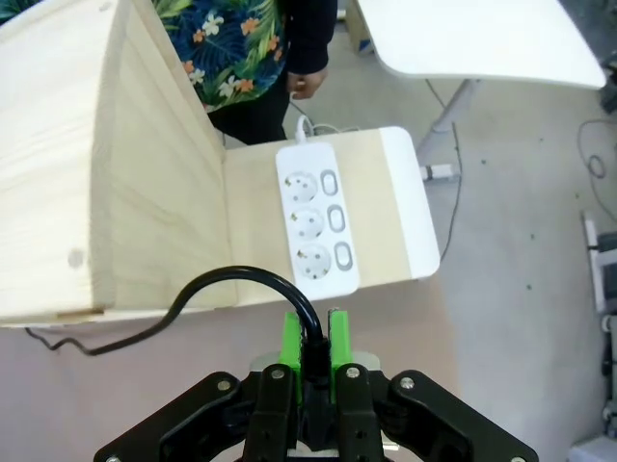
Prompt: Edge to edge, how wide is the white power strip at pixel (322,252)? (Unit: centimetres) Format: JSON
Response: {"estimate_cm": 6.9}

Prompt: Let me know the length of the white power strip at pixel (322,252). (Unit: centimetres) Format: JSON
Response: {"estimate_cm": 17.7}

Prompt: So how far away from us is the white power strip at pixel (322,252) in this picture? (Unit: centimetres) Format: JSON
Response: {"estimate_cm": 37.1}

